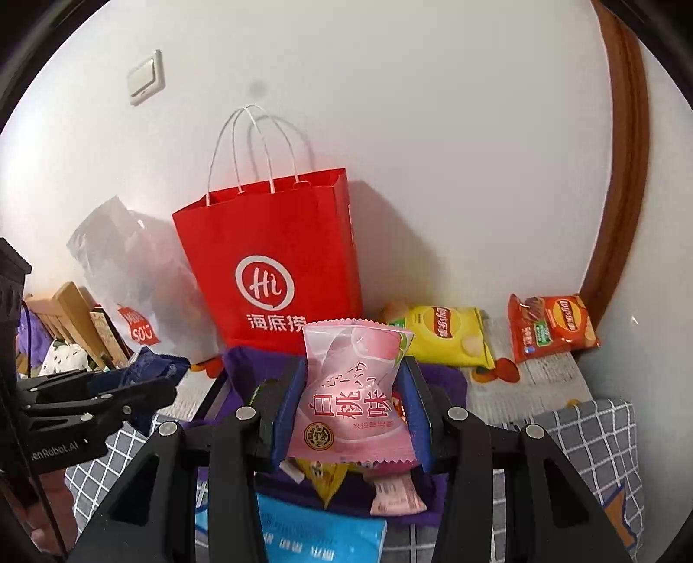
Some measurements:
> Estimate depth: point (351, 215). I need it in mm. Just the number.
382
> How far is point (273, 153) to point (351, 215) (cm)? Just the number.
14.8
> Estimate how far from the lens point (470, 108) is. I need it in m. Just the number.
0.265
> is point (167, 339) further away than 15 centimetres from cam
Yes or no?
Yes.
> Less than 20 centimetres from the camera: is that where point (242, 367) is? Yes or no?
No.
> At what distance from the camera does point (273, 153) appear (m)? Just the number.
0.332
